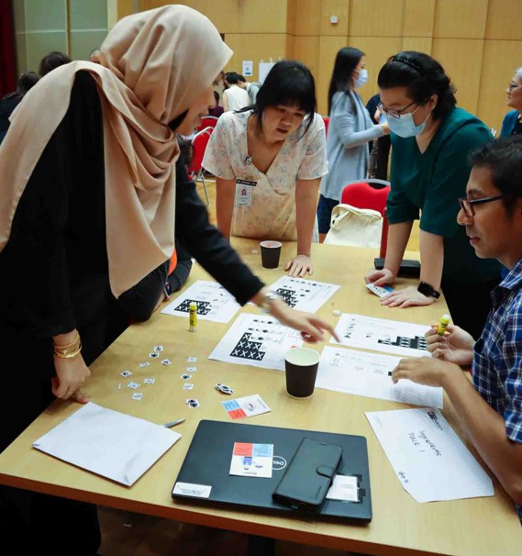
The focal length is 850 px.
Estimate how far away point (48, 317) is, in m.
1.46
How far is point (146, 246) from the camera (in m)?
1.57
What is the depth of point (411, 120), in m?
2.04
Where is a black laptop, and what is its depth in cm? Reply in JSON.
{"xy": [257, 488], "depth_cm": 136.0}
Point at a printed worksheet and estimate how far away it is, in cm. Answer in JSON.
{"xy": [428, 455], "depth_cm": 145.2}
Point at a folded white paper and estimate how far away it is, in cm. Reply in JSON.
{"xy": [108, 442], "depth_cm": 145.9}
